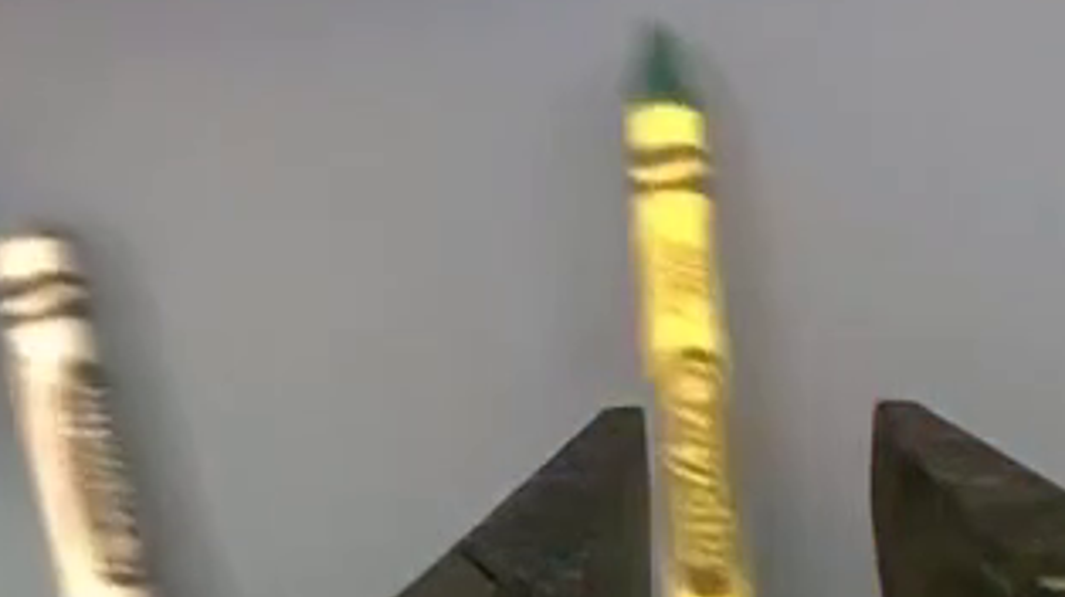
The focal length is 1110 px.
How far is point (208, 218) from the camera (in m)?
0.14
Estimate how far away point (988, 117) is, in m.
0.14
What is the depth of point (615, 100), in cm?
14.7
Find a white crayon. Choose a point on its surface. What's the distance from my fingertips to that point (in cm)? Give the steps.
Where the fingertips would meet: at (761, 476), depth: about 10.9 cm
White crayon: at (32, 259), depth: about 13.8 cm
Ahead = object depth - fingertip depth = 13.8 - 10.9 = 2.9 cm
Right of the fingertips: about -8.9 cm
Down from the fingertips: about -2.2 cm
Straight-line distance = sqrt(ahead^2 + right^2 + down^2) = sqrt(2.9^2 + (-8.9)^2 + (-2.2)^2) = 9.6 cm
